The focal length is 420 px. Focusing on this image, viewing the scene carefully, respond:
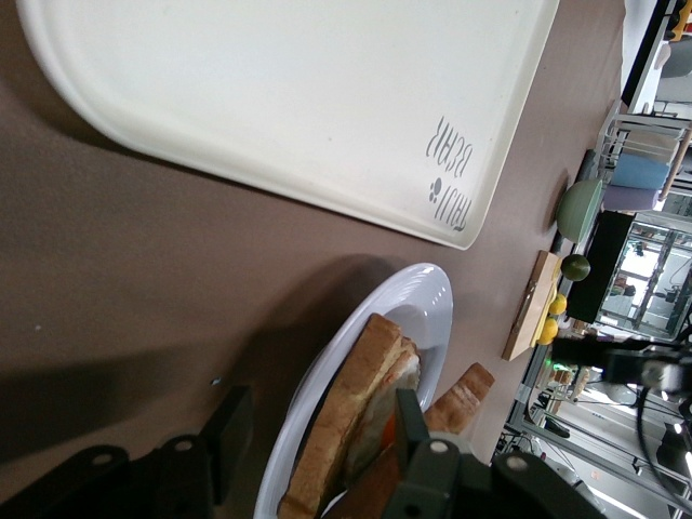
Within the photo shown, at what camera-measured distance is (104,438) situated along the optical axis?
0.500 ft

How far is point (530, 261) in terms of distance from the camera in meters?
0.777

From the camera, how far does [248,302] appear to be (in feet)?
0.633

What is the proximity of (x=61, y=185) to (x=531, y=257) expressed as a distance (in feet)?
2.562

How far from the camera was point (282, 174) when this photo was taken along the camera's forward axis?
0.182m

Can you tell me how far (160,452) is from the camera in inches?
4.48

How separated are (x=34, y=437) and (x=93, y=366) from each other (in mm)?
26

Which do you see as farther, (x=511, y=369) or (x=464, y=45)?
(x=511, y=369)

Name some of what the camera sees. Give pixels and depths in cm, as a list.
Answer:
- plate (416, 308): 29.0 cm

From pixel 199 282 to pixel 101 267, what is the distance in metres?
0.040

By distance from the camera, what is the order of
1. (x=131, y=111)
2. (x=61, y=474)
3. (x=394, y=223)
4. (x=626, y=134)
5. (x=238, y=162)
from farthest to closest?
(x=626, y=134), (x=394, y=223), (x=238, y=162), (x=131, y=111), (x=61, y=474)

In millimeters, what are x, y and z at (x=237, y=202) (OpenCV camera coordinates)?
(-45, -25, 169)

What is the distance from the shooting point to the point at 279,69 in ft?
0.535

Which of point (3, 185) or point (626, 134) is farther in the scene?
point (626, 134)

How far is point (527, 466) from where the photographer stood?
0.342 ft

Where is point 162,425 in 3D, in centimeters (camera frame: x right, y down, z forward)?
(-7.8, 6.7, 17.4)

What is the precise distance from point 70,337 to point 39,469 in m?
0.046

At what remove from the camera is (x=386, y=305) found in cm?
24.2
